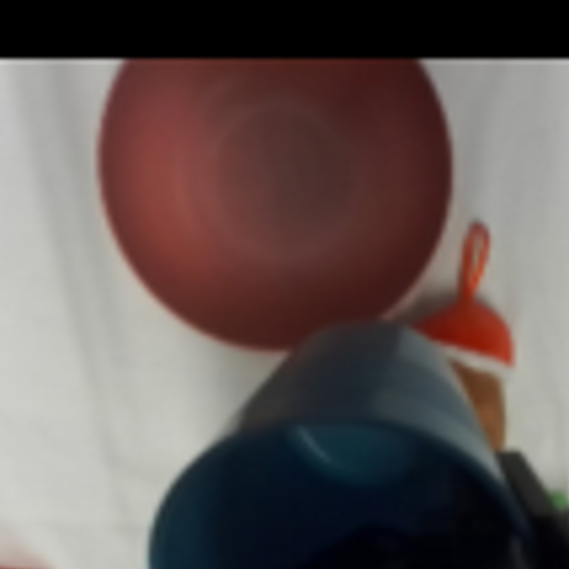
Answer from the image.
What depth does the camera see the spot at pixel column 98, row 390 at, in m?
The camera is 0.415 m from the spot at pixel column 98, row 390.
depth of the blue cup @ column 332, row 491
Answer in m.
The blue cup @ column 332, row 491 sits about 0.187 m away.
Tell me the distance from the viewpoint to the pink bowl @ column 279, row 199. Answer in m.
Close to 0.396 m.
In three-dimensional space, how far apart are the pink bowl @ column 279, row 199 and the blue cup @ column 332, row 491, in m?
I get 0.237 m.
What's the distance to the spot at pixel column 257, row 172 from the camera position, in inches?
Depth: 15.5 in.
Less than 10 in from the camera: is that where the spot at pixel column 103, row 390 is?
no
